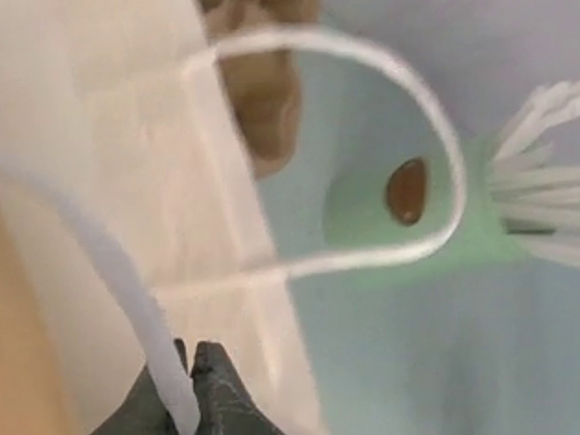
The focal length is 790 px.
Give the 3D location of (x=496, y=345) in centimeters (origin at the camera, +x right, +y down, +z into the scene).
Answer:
(21.5, 13.6, 86.0)

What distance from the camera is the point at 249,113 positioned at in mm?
586

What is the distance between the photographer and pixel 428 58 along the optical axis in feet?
2.643

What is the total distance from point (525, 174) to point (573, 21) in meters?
0.180

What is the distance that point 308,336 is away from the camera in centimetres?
64.8

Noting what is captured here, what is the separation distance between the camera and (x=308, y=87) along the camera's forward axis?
71.8cm

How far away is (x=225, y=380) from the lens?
0.116 metres

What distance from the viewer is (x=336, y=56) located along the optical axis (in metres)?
0.759

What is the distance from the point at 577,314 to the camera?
1015 millimetres

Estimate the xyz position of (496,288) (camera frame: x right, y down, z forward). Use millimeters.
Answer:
(220, 78, 885)

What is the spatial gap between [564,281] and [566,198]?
400 millimetres

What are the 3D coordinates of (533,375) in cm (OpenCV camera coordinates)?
(26.6, 17.6, 90.2)

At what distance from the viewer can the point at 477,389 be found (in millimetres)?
814

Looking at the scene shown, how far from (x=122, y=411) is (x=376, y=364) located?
2.033 feet

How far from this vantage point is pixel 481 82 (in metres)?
0.831
